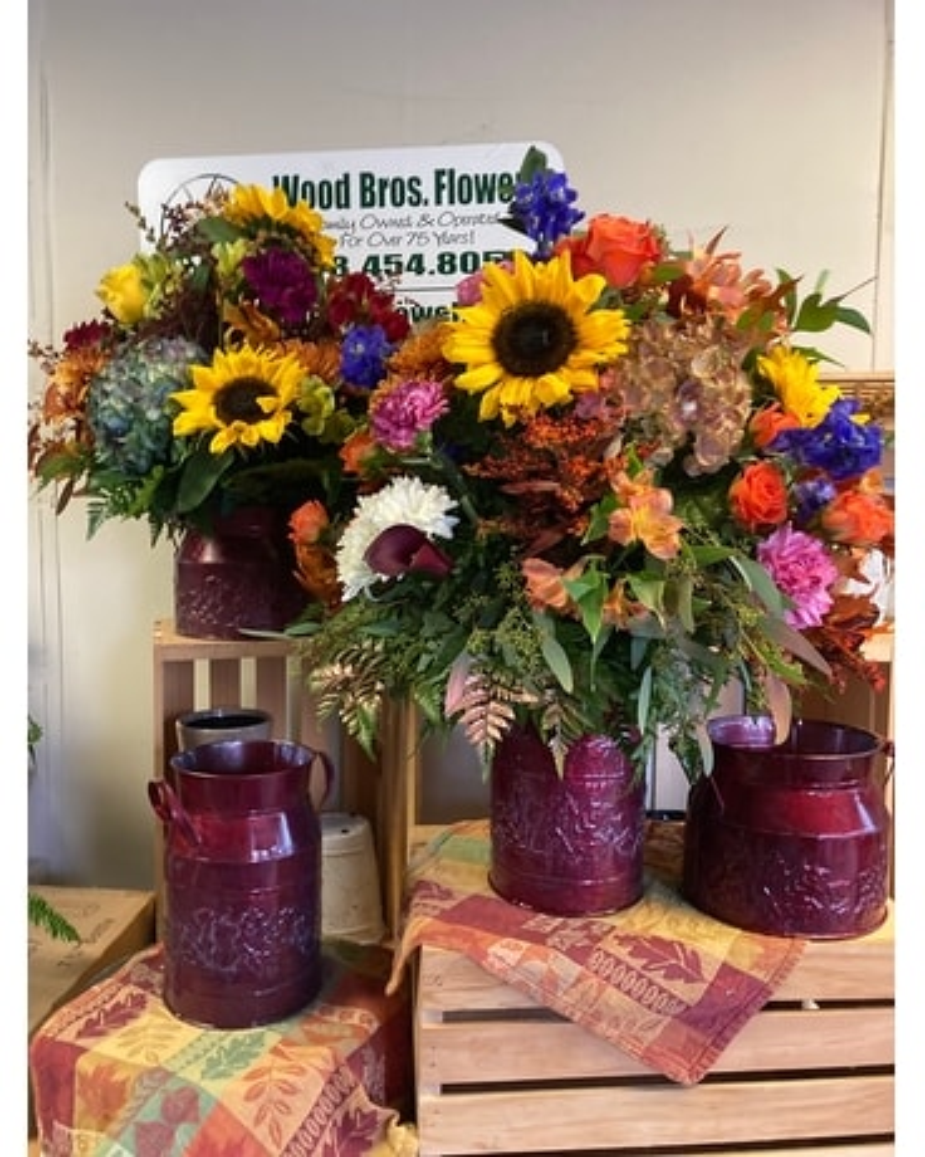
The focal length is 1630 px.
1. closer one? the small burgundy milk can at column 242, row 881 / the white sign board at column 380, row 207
small burgundy milk can
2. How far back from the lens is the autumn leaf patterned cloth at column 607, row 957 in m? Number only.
1.41
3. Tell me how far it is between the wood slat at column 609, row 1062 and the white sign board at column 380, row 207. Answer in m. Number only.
1.07
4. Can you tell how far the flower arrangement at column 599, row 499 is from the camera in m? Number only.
1.34
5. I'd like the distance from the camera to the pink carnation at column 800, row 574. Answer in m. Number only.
1.34
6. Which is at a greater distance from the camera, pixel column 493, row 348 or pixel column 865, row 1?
pixel column 865, row 1
